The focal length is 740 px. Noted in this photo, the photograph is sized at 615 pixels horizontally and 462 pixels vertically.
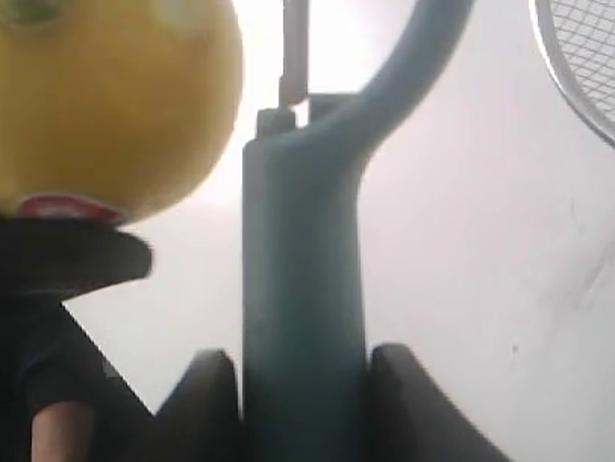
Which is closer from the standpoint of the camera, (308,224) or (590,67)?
(308,224)

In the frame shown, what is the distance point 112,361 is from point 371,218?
32.5 centimetres

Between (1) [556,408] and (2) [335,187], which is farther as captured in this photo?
(1) [556,408]

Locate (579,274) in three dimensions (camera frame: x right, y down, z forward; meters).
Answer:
(0.116, 0.019, 0.325)

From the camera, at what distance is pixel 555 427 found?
32.3cm

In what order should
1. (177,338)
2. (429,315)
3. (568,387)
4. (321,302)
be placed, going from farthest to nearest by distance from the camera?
1. (177,338)
2. (429,315)
3. (568,387)
4. (321,302)

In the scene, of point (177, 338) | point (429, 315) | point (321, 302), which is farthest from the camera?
point (177, 338)

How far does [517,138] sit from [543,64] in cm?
3.6

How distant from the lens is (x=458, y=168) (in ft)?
1.25

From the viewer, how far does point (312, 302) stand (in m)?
0.10

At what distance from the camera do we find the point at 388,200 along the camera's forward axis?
41.7 centimetres

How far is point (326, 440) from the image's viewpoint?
0.10 m

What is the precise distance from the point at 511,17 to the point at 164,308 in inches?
13.73

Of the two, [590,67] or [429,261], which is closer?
[590,67]

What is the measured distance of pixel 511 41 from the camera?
0.37 meters

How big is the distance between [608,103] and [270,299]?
0.26 metres

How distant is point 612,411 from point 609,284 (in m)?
0.05

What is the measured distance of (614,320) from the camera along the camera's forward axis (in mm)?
310

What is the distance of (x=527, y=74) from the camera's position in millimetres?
358

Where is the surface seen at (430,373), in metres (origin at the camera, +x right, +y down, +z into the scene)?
(0.062, 0.071, 0.377)

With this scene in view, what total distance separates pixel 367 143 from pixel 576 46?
245mm

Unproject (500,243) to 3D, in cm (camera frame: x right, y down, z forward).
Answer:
(9.1, 0.6, 35.7)

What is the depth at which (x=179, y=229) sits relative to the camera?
58.9 cm
